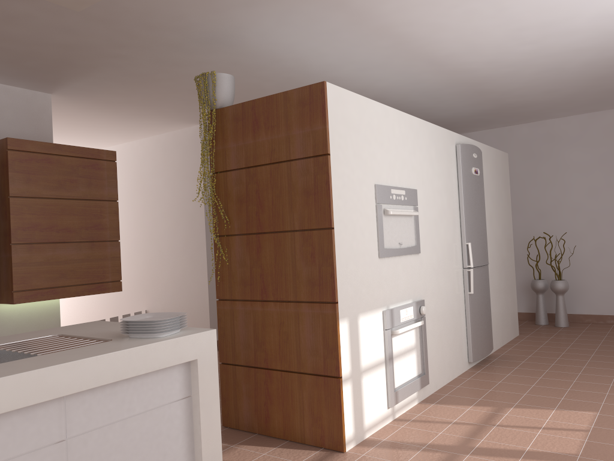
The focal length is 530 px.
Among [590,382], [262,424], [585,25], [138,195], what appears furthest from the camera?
[138,195]

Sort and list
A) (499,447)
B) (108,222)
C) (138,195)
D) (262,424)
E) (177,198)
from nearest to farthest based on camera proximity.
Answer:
(499,447)
(262,424)
(108,222)
(177,198)
(138,195)

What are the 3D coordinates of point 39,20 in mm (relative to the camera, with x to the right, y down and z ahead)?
(-1551, -1218, 3081)

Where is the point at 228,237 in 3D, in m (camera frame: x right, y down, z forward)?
(-0.49, 0.04, 3.30)

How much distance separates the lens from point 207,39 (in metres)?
3.49

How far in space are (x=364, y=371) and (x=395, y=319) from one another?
1.48 feet

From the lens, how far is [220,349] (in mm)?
3356

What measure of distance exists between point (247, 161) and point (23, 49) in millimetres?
1724

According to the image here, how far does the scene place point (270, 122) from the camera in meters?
3.10

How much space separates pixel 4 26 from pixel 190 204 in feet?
9.95

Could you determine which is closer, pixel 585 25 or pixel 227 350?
pixel 227 350

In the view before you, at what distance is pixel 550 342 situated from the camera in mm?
5361

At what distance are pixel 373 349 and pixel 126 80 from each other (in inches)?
113

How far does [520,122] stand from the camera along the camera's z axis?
6655 millimetres

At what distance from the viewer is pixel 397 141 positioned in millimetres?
3588

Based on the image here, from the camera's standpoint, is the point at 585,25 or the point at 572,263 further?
the point at 572,263

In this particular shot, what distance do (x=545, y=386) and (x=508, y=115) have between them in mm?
3506

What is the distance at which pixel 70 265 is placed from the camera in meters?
4.16

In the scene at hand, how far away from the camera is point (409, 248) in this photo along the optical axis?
362cm

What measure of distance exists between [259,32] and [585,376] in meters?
3.47

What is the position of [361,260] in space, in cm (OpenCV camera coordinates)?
(32, 17, 310)

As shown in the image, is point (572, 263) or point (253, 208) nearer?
point (253, 208)

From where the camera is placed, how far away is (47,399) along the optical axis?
1.58 m
